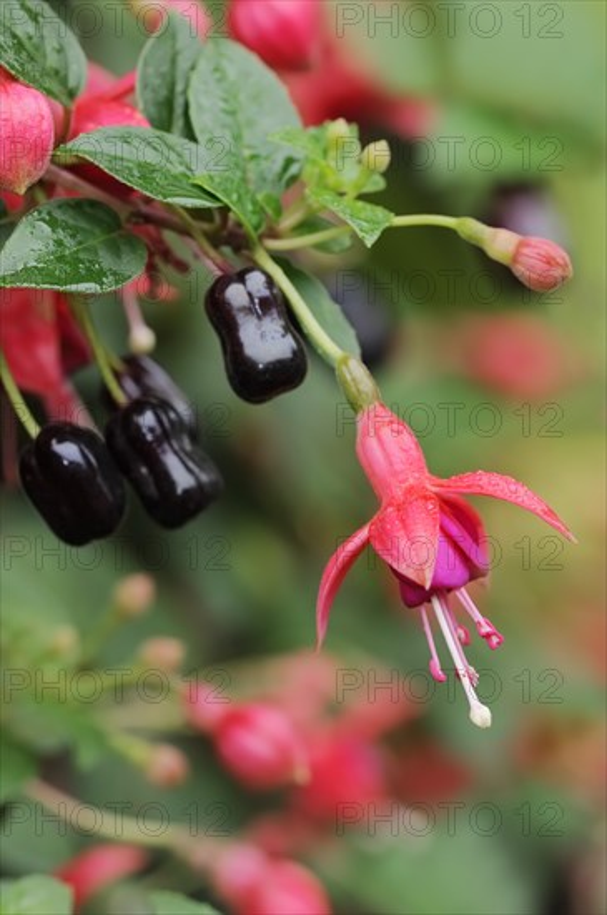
### What's the length of the vector from the green stem at [348, 230] to the fuchsia flower at [426, 539] (centimetres)?
4.1 cm

### What's the length of the vector from the stamen at [461, 667] to the flower bud at [521, 255] (centimetres)?
5.0 cm

### What's the length of the vector from the glossy black fruit at [255, 335] to the green leaf at [243, 130] (centimetres)?
3.1 cm

### What's the length of the vector from pixel [212, 190] to pixel [140, 222] (centimetres)?
1.5 cm

